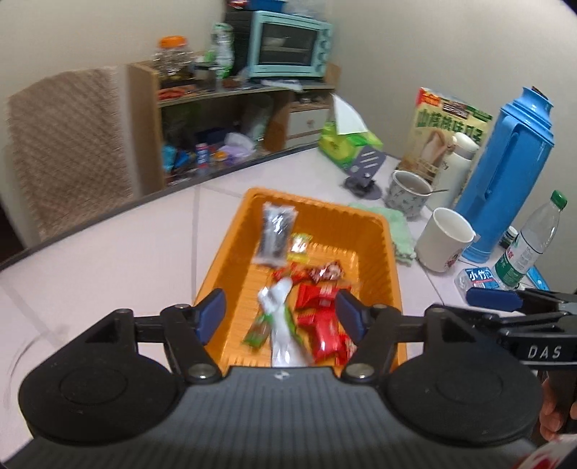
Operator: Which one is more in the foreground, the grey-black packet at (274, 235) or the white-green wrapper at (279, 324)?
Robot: white-green wrapper
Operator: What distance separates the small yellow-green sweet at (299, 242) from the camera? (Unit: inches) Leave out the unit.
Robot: 15.6
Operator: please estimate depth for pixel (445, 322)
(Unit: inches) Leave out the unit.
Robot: 3.1
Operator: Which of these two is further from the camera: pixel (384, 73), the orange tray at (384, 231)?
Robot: pixel (384, 73)
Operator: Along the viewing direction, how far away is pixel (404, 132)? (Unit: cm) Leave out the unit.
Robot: 104.9
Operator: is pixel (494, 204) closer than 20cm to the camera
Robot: No.
